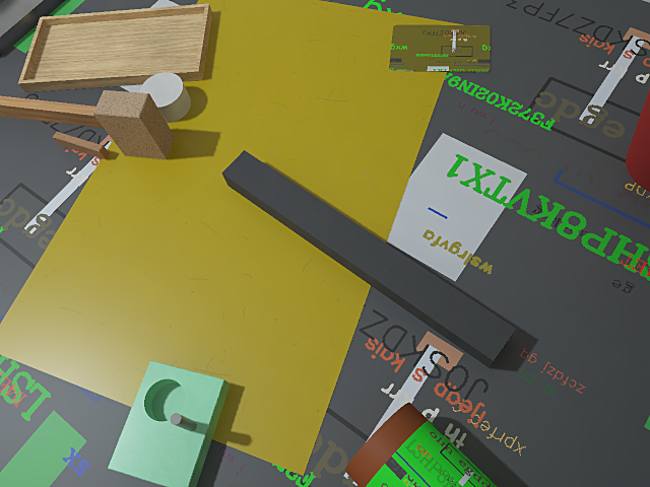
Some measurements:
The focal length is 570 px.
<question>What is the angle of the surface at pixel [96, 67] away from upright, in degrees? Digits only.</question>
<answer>90</answer>
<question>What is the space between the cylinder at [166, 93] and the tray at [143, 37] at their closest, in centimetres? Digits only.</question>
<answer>0.8</answer>
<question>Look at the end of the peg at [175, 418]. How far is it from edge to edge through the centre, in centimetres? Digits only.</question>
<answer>0.7</answer>
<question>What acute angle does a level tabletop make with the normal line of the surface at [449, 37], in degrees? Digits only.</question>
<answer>90</answer>
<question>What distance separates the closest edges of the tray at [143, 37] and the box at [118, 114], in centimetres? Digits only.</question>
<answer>5.6</answer>
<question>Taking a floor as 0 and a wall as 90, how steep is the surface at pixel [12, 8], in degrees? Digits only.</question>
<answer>0</answer>
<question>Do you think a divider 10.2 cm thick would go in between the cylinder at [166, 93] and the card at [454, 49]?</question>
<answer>yes</answer>
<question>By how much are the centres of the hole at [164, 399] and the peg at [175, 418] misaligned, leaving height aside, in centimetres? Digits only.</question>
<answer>2.7</answer>
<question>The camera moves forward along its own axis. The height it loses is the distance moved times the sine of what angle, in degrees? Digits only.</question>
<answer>63</answer>
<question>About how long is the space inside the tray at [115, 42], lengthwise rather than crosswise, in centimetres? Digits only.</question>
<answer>16.6</answer>
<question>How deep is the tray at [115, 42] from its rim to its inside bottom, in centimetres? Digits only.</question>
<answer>0.8</answer>
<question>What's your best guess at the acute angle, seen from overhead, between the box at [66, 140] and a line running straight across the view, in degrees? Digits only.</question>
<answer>22</answer>
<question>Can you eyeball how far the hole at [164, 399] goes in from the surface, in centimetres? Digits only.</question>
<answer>1.3</answer>
